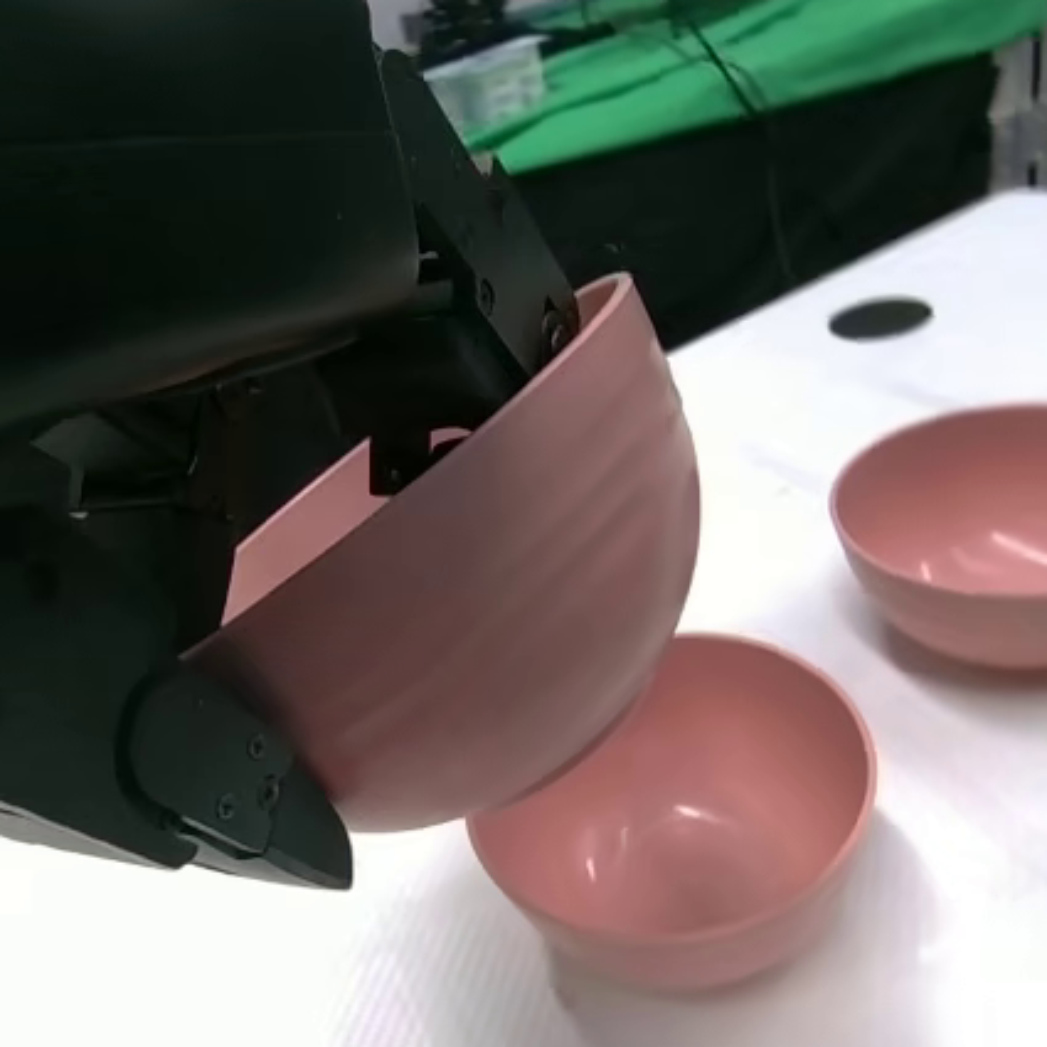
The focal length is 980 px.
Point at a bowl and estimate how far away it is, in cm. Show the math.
Location: (678, 863)
Edge pixels: (559, 952), (846, 700)
Size in the image = sqrt((846 - 559)^2 + (952 - 700)^2) = 382 px
Actual size ≈ 11.2 cm
Depth = focal length * actual size / size in the image = 980 * 11.2 / 382 = 28.7 cm
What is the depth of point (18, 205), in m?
0.06
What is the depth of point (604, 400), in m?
0.12
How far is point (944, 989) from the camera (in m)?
0.27
